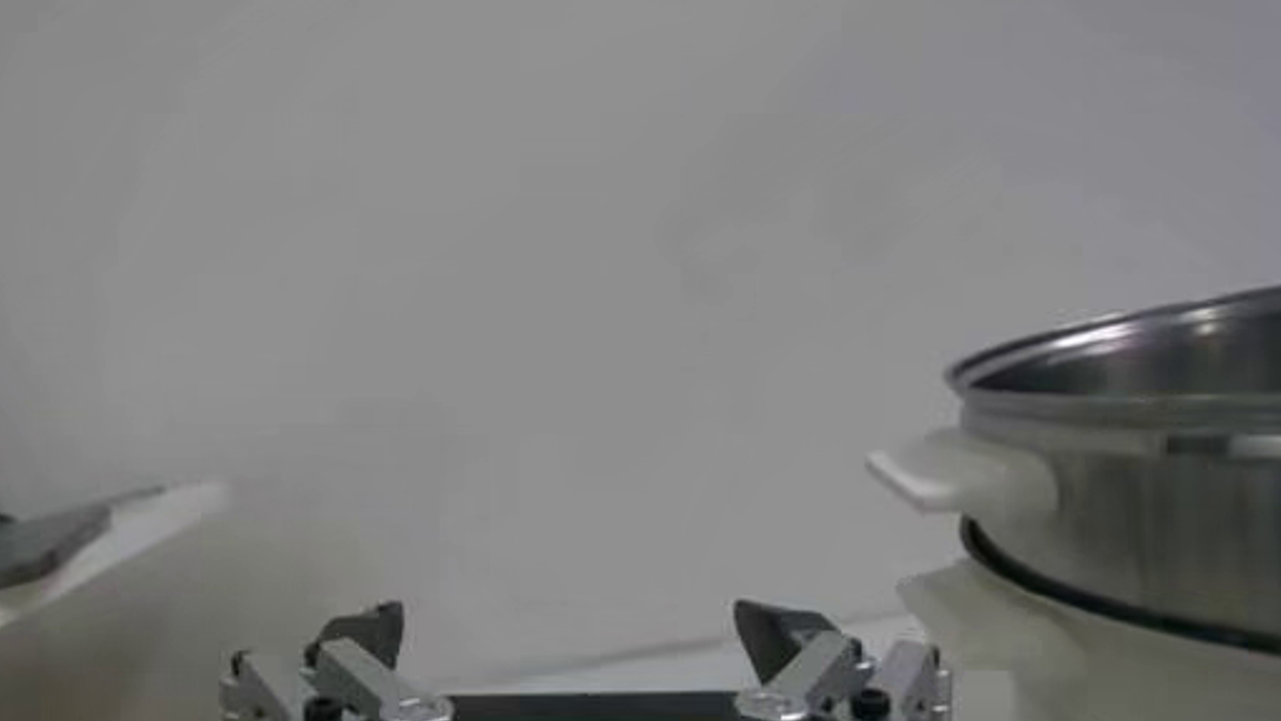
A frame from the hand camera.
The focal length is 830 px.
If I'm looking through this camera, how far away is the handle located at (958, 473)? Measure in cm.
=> Around 30.0 centimetres.
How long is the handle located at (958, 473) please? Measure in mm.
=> About 76 millimetres, I think.
